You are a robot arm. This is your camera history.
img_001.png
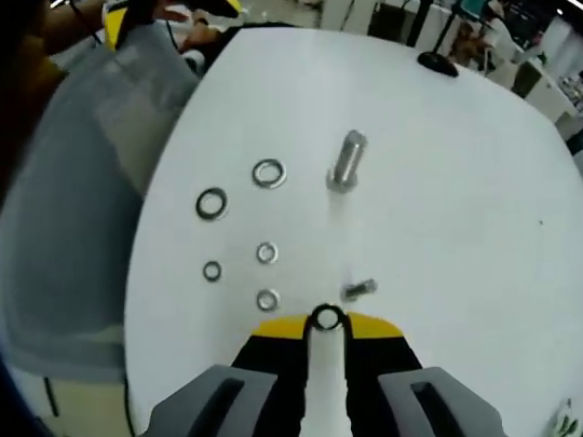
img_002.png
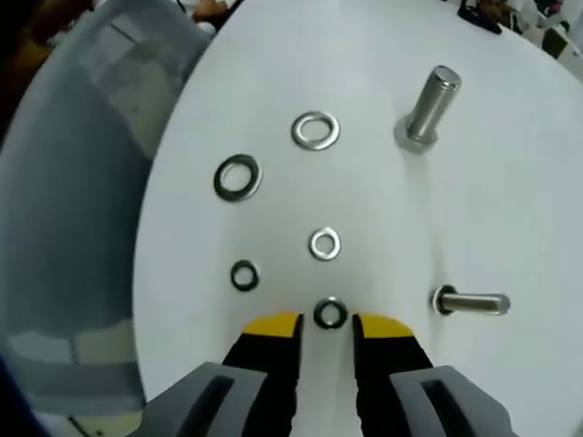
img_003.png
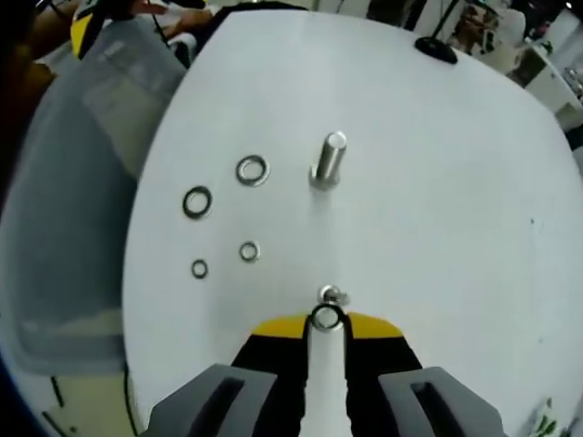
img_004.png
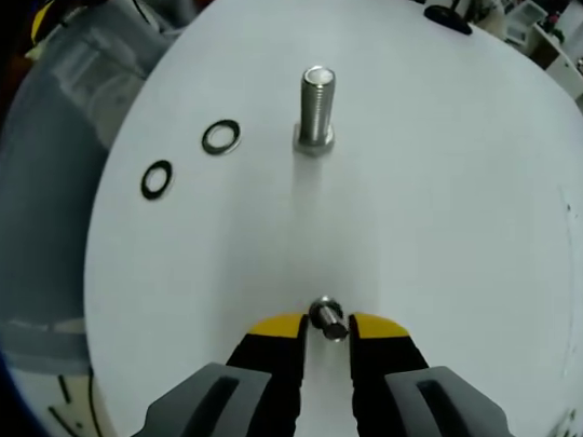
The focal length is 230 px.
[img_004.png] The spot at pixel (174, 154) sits eighteen centimetres from the camera.
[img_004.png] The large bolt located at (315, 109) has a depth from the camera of twelve centimetres.
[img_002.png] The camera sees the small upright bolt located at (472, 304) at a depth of eight centimetres.
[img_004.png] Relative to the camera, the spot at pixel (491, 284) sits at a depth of thirteen centimetres.
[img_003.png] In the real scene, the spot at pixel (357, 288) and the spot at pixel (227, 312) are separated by twelve centimetres, point to point.
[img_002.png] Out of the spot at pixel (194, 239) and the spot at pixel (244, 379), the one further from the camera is the spot at pixel (194, 239).
